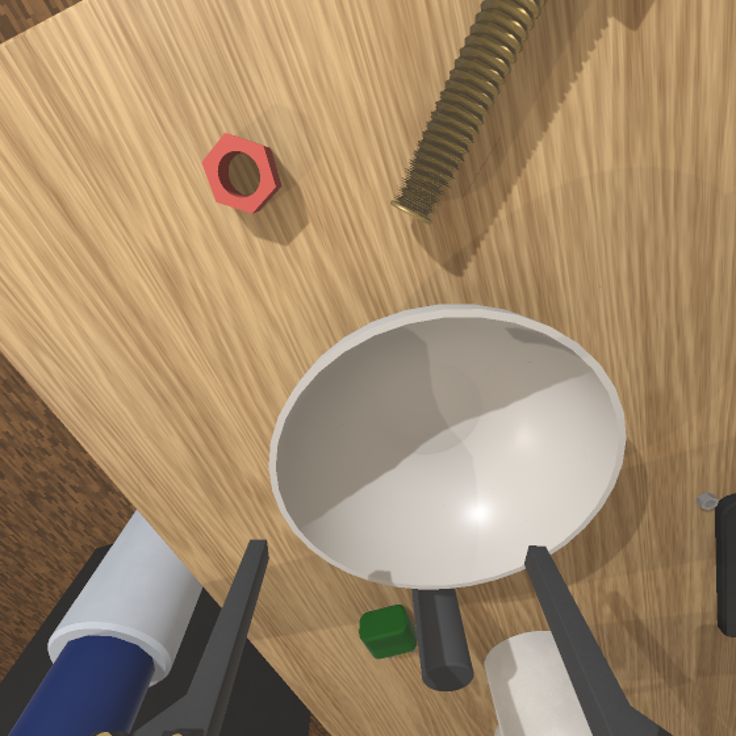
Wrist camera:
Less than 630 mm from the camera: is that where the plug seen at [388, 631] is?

Yes

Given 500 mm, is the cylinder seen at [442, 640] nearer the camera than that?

Yes

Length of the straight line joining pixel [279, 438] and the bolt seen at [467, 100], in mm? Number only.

143

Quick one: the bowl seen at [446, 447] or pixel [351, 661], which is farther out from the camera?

pixel [351, 661]

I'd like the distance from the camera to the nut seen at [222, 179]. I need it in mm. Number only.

160

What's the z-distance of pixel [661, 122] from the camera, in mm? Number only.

161

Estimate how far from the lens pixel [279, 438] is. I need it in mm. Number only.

160

